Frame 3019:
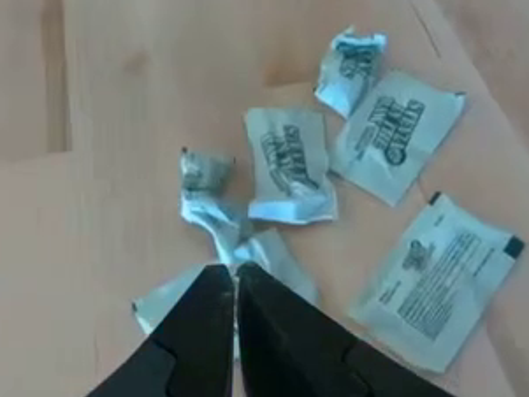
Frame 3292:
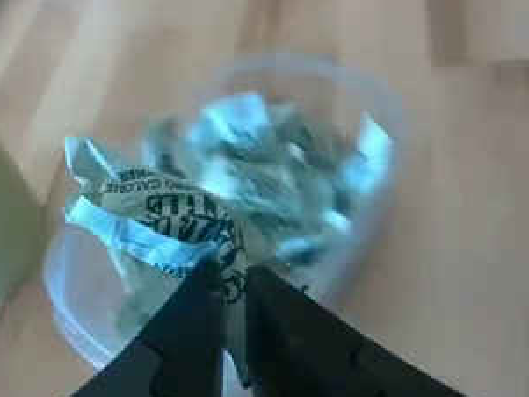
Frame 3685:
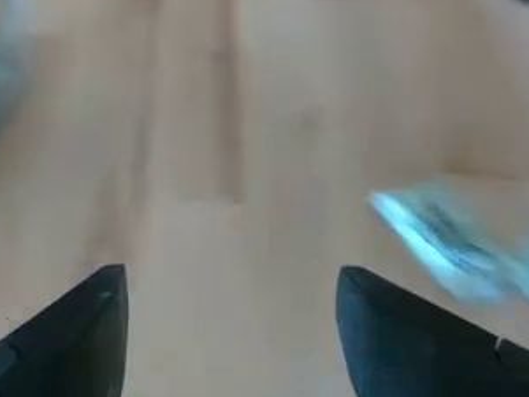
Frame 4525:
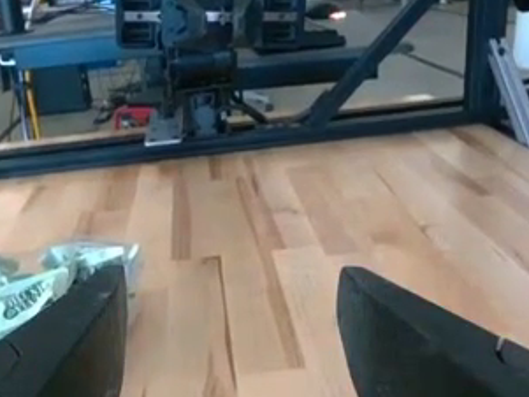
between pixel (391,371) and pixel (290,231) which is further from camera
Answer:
pixel (290,231)
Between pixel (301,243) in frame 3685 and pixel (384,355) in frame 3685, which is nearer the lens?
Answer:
pixel (384,355) in frame 3685
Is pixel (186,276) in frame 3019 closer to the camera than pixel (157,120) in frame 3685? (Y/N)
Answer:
Y
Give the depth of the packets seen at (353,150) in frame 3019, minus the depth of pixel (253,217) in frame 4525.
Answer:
-7.8 inches
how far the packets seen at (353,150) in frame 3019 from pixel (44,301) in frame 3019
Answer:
5.2 inches
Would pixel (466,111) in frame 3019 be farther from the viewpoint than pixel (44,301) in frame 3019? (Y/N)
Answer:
Y
